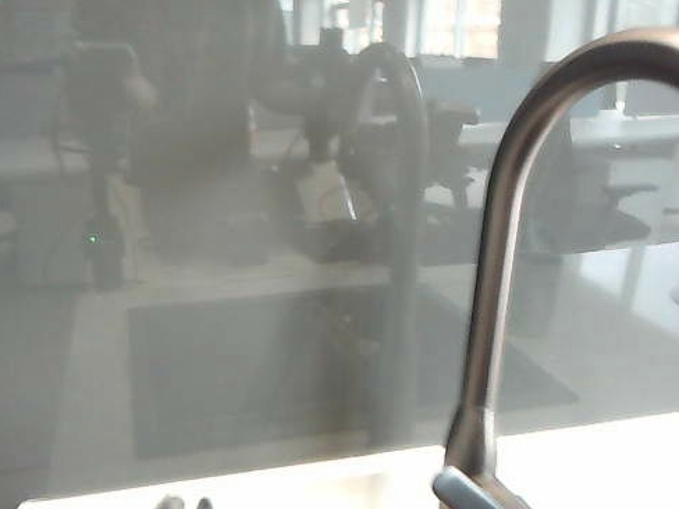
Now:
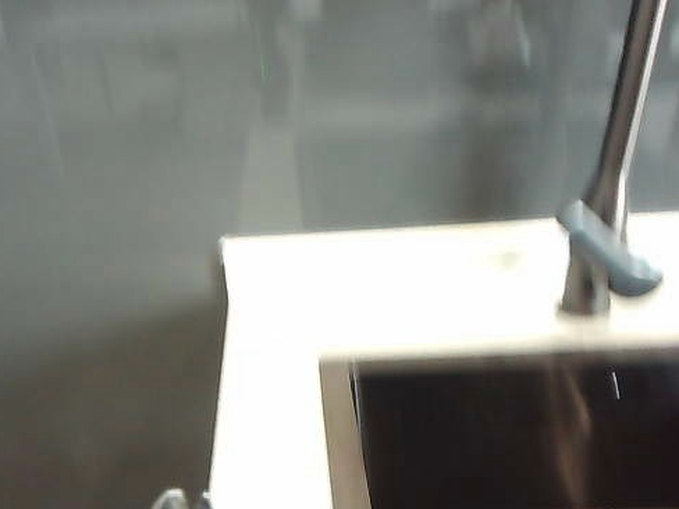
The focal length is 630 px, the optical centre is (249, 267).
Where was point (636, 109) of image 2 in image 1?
[490, 347]
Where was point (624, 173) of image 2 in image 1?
[485, 413]
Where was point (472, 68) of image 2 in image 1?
[312, 293]
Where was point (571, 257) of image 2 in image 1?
[441, 505]
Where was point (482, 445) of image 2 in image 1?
out of view
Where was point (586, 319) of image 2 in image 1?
out of view
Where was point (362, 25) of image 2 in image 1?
[188, 250]
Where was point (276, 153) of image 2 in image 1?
[91, 395]
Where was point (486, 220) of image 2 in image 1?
[342, 451]
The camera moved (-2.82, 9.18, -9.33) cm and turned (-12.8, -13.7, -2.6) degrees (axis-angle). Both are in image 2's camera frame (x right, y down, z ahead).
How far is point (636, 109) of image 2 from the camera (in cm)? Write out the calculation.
Same point in image 1: (490, 347)
Lens distortion: small
Corrected for the turn = (490, 347) rotated by (12.8, 13.7, 2.6) degrees = (681, 222)
Disparity in y = 222 - 109 = 113 px
Pixels from centre = 222 - 267 = -45 px
Depth = (focal length * move down - pixels from centre * move ahead) / disparity = (630 * 9.18 - (-45) * (-9.33)) / 113 = (5783.4 - 419.85) / 113 = 5363.55 / 113 = 47.5 cm
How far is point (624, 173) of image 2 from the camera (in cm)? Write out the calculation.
Same point in image 1: (485, 413)
Lens distortion: small
Corrected for the turn = (485, 413) rotated by (12.8, 13.7, 2.6) degrees = (663, 293)
Disparity in y = 293 - 173 = 120 px
Pixels from centre = 293 - 267 = 26 px
Depth = (focal length * move down - pixels from centre * move ahead) / disparity = (630 * 9.18 - 26 * (-9.33)) / 120 = (5783.4 - (-242.58)) / 120 = 6025.98 / 120 = 50.2 cm
